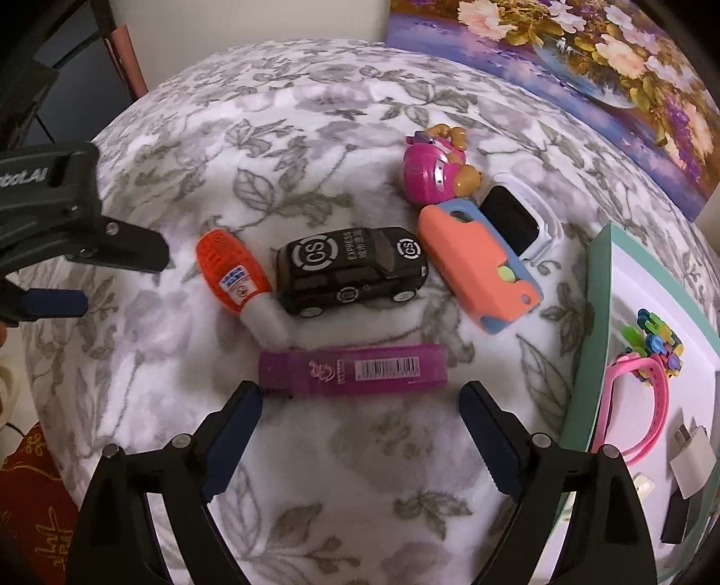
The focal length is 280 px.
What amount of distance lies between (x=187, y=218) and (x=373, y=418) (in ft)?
0.57

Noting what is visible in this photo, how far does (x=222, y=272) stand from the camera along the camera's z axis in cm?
11.7

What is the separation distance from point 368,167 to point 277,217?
7.0 centimetres

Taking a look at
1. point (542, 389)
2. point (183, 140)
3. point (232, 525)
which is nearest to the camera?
point (232, 525)

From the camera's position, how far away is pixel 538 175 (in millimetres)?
164

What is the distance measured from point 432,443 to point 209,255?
13.6cm

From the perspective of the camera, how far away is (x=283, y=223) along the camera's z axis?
0.499 feet

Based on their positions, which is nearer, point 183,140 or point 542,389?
point 542,389

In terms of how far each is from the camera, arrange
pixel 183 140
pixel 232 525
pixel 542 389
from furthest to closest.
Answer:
1. pixel 183 140
2. pixel 542 389
3. pixel 232 525

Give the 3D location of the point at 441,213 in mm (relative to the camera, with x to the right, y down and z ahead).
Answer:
(40, -47, 126)

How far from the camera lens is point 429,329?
0.13 metres

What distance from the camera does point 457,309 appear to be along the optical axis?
13.0cm

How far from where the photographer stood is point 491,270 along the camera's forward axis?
113 millimetres

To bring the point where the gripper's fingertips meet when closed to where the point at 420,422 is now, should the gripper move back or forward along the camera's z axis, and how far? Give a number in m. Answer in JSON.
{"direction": "back", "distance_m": 0.019}

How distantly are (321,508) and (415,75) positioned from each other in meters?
0.41

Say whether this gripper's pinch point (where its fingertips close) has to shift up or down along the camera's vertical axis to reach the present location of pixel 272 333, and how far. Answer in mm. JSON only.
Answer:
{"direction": "up", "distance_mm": 26}

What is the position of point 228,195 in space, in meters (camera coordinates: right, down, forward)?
(-0.090, -0.079, 0.164)

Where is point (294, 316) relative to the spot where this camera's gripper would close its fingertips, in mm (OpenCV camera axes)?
(-32, -33, 1)

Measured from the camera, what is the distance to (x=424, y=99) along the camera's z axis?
0.667 ft

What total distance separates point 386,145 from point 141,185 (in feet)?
0.74

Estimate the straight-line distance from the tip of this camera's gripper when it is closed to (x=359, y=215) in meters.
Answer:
0.09

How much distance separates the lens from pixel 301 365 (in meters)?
0.11

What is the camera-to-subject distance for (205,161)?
18.3 cm

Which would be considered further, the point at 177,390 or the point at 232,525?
the point at 177,390

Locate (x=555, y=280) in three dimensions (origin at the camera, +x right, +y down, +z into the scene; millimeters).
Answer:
(117, -17, 134)

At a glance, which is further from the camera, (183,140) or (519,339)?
(183,140)

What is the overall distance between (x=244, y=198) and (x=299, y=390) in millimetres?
130
